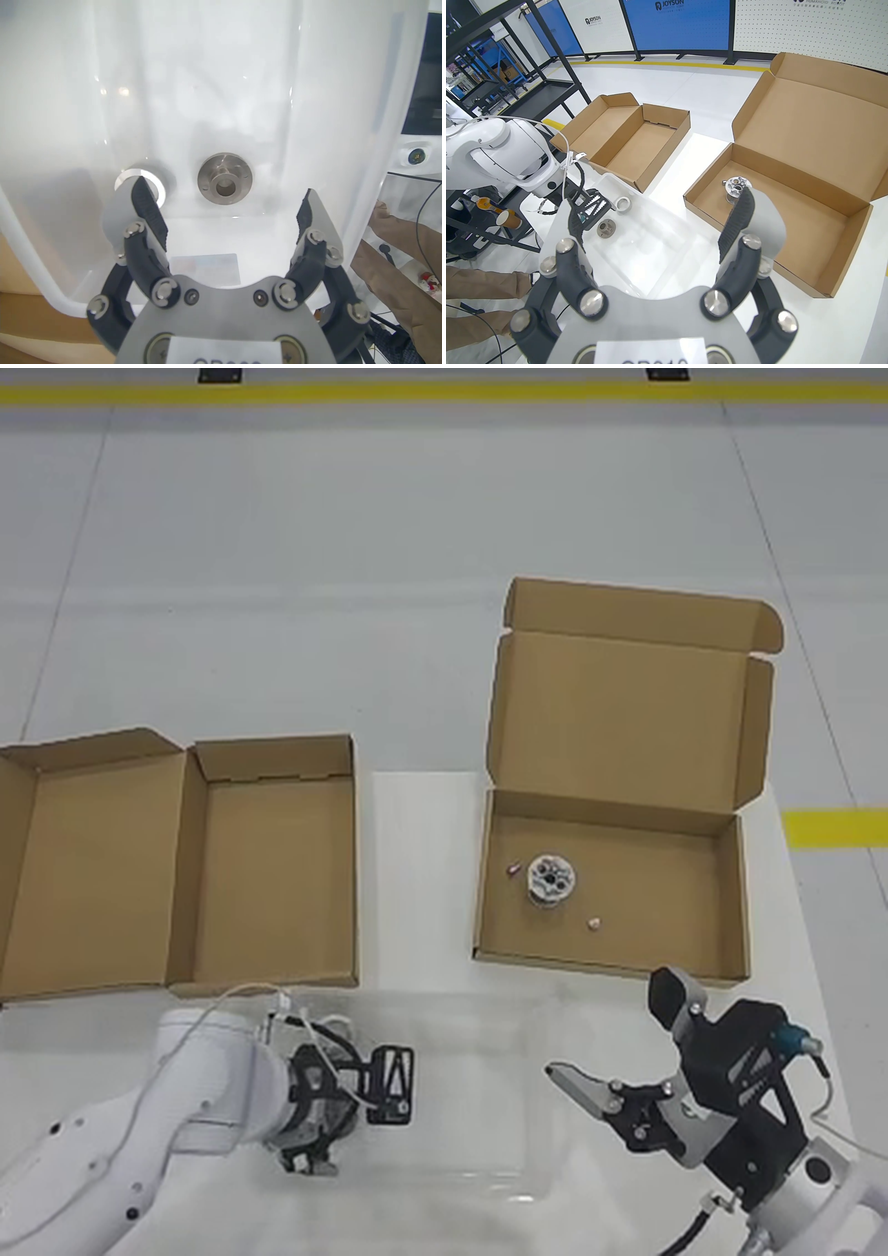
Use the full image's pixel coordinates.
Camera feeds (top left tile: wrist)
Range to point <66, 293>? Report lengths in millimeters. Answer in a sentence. The depth of point <66, 293> is 107 millimeters.
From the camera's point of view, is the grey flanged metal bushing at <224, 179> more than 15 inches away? No.
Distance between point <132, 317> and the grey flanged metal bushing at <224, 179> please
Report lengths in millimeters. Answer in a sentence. The actual distance between point <132, 317> and the grey flanged metal bushing at <224, 179> is close to 118 millimeters.
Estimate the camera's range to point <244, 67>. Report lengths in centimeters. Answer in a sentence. Seen from the camera, point <244, 67> lies at a depth of 14.0 centimeters.
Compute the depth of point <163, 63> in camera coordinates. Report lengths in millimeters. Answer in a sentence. From the viewpoint of this photo, point <163, 63> is 135 millimeters away.
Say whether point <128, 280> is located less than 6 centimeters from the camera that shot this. No.
